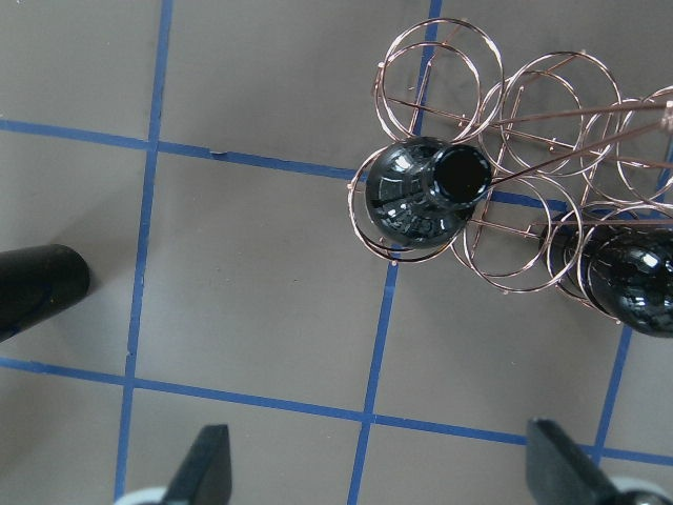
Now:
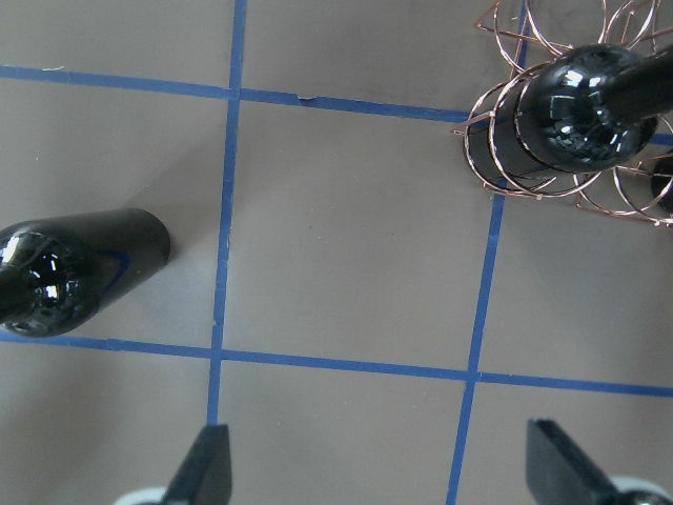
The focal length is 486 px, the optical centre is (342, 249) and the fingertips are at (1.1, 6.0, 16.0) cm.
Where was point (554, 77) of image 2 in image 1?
[389, 159]
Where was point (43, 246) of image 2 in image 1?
out of view
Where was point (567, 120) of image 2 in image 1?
[393, 203]
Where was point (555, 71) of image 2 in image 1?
[391, 153]
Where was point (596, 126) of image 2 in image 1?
[419, 210]
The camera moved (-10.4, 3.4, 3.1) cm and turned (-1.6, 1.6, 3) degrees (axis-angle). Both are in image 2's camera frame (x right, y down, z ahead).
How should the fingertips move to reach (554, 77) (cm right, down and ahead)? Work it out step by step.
In image 1: (389, 159)
Lens distortion: small
With the camera's turn undone = (389, 159) rotated by (1.6, -1.6, -3) degrees = (370, 143)
Parallax in x = 370 - 554 = -184 px
Pixels from centre = 370 - 342 = 28 px
Depth = (focal length * move right - pixels from centre * move ahead) / parallax = (486 * (-10.4) - 28 * 3.1) / (-184) = (-5054.4 - 86.8) / (-184) = -5141.2 / (-184) = 27.9 cm
Right of the camera = (x - centre x) * depth / focal length = (554 - 342) * 27.9 / 486 = 12.2 cm
Down from the camera = (y - centre y) * depth / focal length = (77 - 249) * 27.9 / 486 = -9.9 cm
Offset = (right, down, depth) - fingertips = (12.2, -9.9, 27.9) - (1.1, 6.0, 16.0) = (11.1, -15.9, 11.9) cm
Would the fingertips close on that exact spot? no
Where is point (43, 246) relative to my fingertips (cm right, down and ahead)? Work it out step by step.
In image 1: out of view, so can't triangulate
Estimated depth ~ 28.2 cm
Right of the camera = (x - centre x) * depth / focal length = (43 - 342) * 28.2 / 486 = -17.3 cm
Down from the camera = (y - centre y) * depth / focal length = (246 - 249) * 28.2 / 486 = -0.2 cm
Offset = (right, down, depth) - fingertips = (-17.3, -0.2, 28.2) - (1.1, 6.0, 16.0) = (-18.4, -6.2, 12.2) cm
Would the fingertips close on that exact spot? no
